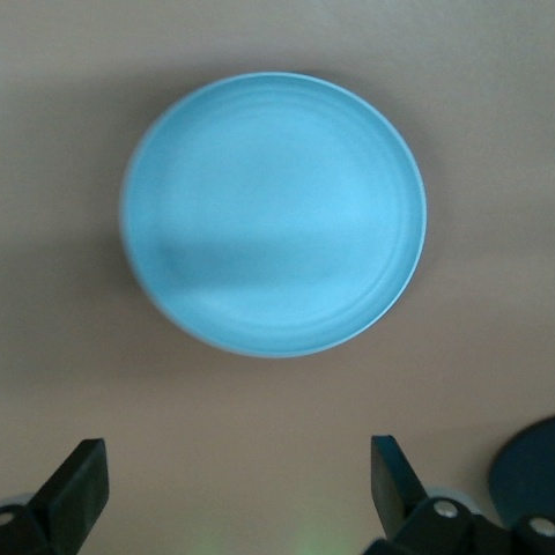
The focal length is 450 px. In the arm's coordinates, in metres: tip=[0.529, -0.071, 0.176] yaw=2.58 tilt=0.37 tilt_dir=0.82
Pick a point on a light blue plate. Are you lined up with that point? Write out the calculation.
Light blue plate: pixel (274, 260)
Going straight down, the gripper lands at: (270, 246)
Gap right in the image ≈ 0.003 m
Gap up in the image ≈ -0.011 m
Image right, in the arm's axes = (cos(yaw), sin(yaw)) = (cos(2.58), sin(2.58)) = (-0.846, 0.533)
Image up, in the arm's axes = (-sin(yaw), cos(yaw)) = (-0.533, -0.846)
Move = gap right × image right + gap up × image up = 0.003 × (-0.846, 0.533) + (-0.011) × (-0.533, -0.846) = (0.003, 0.011) m
New position = tip + move = (0.529, -0.071) + (0.003, 0.011) = (0.532, -0.060) m
Length of the move = √(0.003² + 0.011²) = 0.011 m
Lined up (within 0.02 m)? 0.011 < 0.02, so yes
